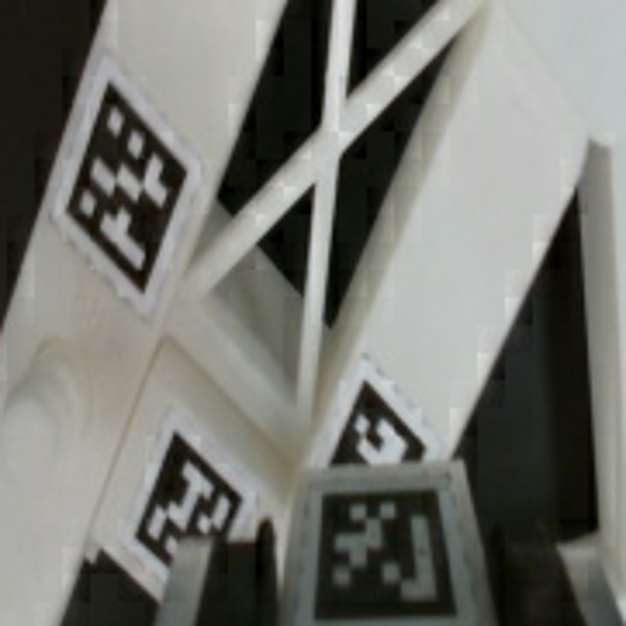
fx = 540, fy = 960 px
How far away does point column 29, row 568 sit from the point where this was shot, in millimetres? 147 millimetres or so.
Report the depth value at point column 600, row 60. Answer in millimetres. Its depth is about 133 millimetres.
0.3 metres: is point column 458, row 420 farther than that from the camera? No.
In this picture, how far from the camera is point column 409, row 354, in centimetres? Roughly 13.7 centimetres from the viewpoint.
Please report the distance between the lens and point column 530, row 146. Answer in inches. I'd say 5.1 inches.
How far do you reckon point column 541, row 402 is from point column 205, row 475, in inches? They're about 6.4 inches apart.
